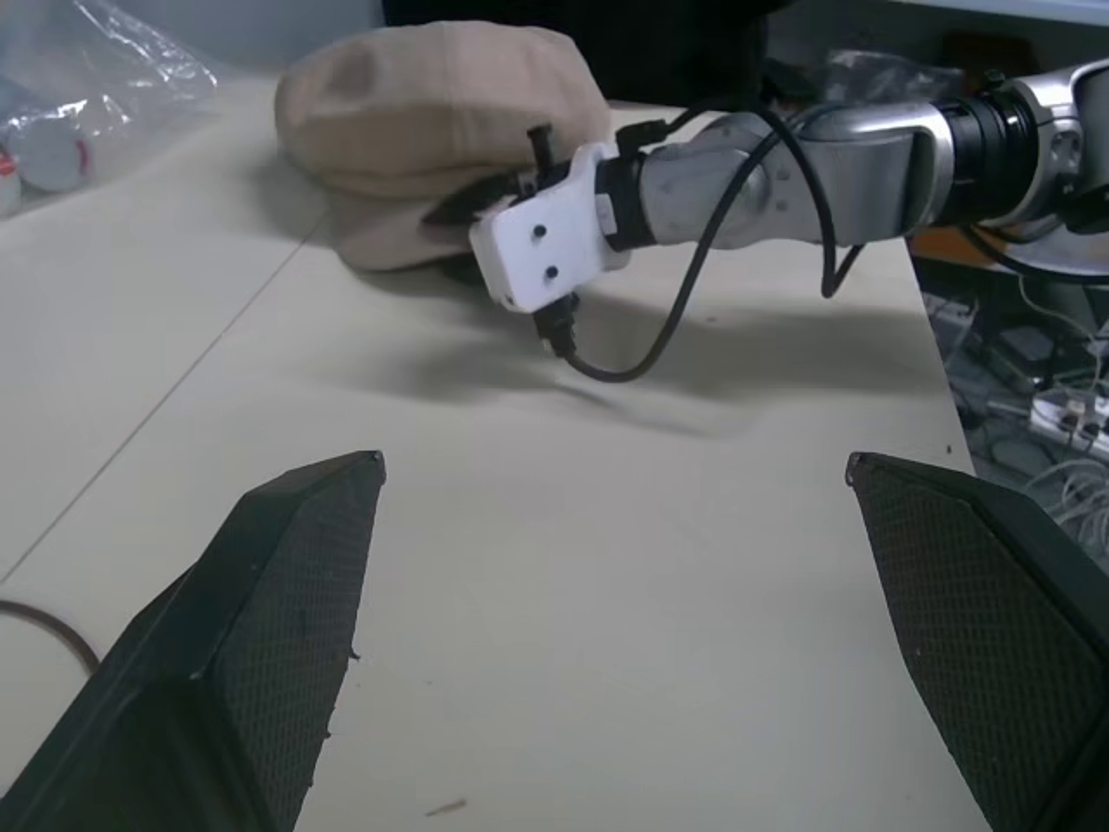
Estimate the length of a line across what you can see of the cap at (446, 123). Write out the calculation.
Physical span: about 19.1 cm
Edge pixels: (324, 185), (582, 56)
Span in the image = sqrt((582 - 324)^2 + (185 - 56)^2) = 288 px
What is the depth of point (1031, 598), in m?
0.064
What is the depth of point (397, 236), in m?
0.405
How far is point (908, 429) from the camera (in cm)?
34.1
